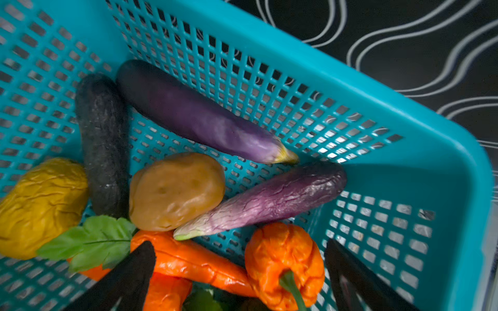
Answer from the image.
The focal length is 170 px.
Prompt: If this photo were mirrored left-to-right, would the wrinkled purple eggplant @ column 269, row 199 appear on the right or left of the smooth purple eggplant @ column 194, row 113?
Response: Left

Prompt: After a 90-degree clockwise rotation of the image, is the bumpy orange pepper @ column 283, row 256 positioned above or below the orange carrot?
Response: Below

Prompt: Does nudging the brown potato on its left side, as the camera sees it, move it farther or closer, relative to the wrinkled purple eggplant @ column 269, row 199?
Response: Closer

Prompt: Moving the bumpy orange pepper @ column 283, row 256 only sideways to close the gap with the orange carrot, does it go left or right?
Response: Left

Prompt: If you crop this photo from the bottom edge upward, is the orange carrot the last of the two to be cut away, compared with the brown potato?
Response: No

